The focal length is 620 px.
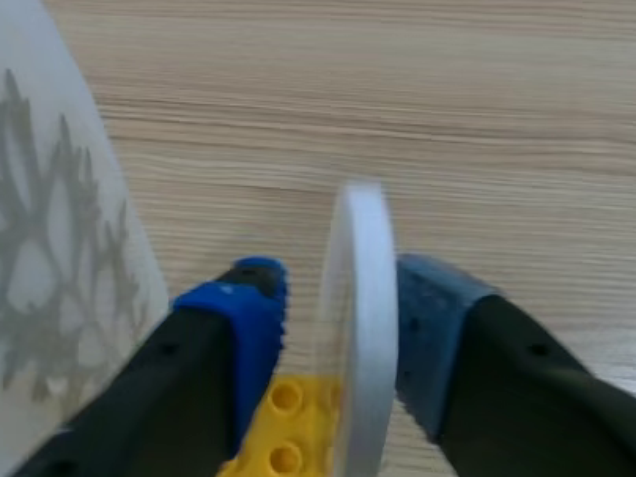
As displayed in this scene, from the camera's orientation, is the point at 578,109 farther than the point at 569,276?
Yes

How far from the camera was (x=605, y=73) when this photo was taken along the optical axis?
0.280 metres

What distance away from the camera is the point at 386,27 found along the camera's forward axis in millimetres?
297

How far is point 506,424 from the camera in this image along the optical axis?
102mm

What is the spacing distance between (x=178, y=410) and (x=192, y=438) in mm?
10

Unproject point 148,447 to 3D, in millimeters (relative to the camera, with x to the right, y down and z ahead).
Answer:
(-23, 28, 81)

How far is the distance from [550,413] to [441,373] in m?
0.030

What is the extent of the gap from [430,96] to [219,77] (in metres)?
0.093

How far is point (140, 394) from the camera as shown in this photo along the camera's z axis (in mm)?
87

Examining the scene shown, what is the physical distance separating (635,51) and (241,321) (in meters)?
0.253

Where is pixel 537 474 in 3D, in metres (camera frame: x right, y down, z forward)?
(0.033, 0.036, 0.094)

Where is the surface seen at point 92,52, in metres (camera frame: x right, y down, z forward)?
(-0.106, -0.087, 0.287)

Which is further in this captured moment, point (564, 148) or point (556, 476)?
point (564, 148)

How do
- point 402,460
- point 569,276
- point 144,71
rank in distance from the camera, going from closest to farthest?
point 402,460 → point 569,276 → point 144,71

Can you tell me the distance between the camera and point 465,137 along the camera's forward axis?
25.7cm

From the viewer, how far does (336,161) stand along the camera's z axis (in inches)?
9.79

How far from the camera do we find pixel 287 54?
0.286 meters

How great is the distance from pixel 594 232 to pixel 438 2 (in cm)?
14.4

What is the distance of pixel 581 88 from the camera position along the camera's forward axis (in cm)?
27.4

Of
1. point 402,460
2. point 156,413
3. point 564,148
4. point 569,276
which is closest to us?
point 156,413

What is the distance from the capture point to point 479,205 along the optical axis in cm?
23.7

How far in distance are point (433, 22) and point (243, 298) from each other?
22.3 cm

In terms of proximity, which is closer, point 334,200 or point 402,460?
point 402,460
